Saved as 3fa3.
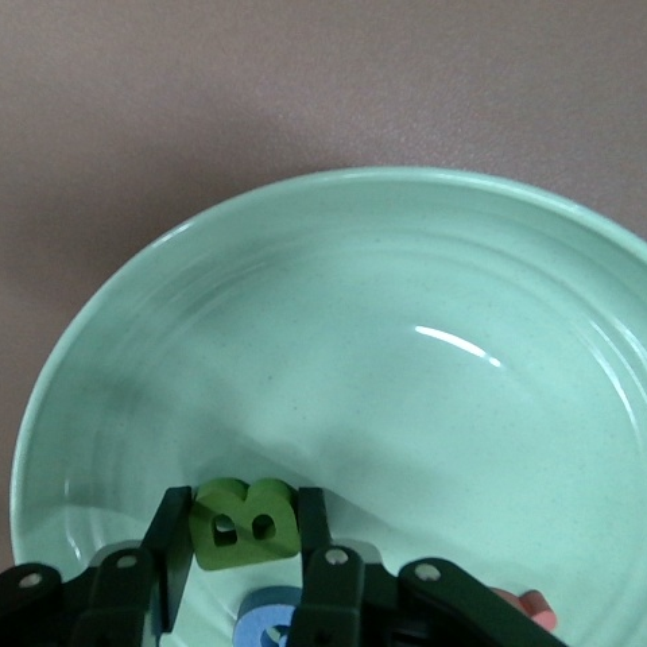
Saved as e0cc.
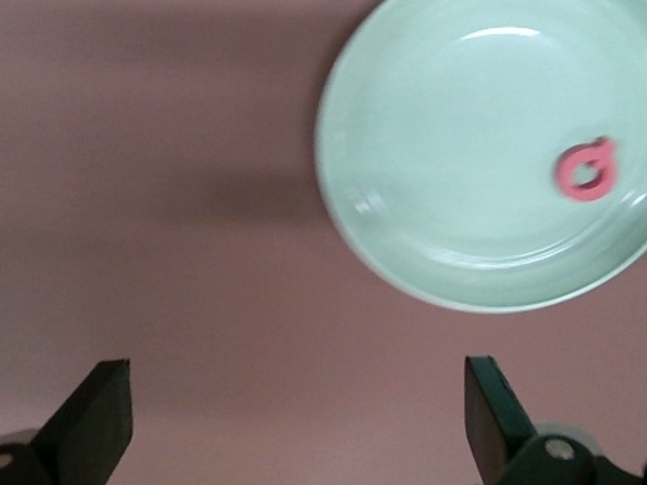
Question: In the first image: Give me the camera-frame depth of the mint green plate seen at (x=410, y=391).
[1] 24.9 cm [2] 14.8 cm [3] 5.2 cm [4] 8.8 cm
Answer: [2] 14.8 cm

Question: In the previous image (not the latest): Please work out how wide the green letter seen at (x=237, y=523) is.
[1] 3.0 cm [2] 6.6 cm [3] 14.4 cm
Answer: [1] 3.0 cm

